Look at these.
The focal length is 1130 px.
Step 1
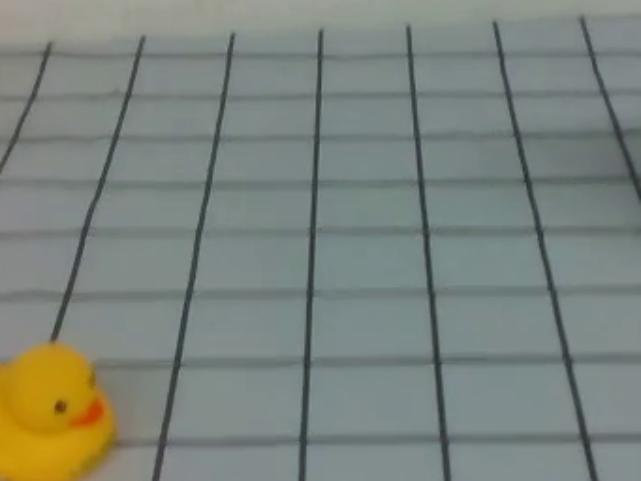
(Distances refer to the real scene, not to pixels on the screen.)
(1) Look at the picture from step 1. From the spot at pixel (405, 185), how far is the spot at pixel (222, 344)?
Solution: Approximately 0.12 meters.
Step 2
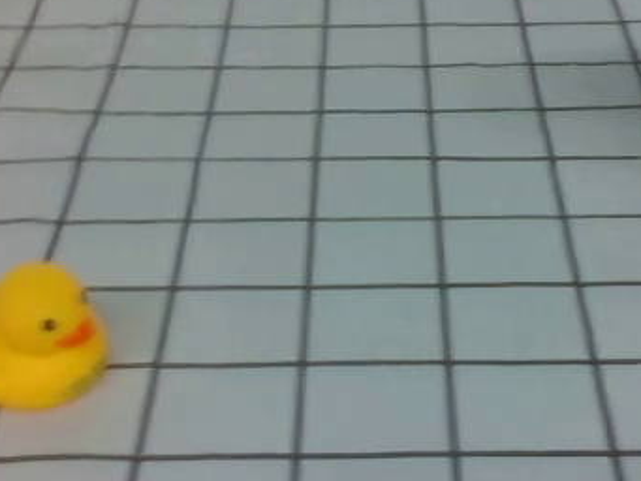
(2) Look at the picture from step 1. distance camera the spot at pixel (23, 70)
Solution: Roughly 0.55 meters from the viewpoint.
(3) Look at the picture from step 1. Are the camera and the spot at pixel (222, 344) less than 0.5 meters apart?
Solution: Yes.
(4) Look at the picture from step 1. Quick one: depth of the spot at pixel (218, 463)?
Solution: About 0.35 meters.
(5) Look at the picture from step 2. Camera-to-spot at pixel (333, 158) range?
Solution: The camera is 0.43 meters from the spot at pixel (333, 158).
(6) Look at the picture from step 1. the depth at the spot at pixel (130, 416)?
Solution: Roughly 0.37 meters.
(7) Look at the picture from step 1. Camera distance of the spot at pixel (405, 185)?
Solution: Maybe 0.47 meters.
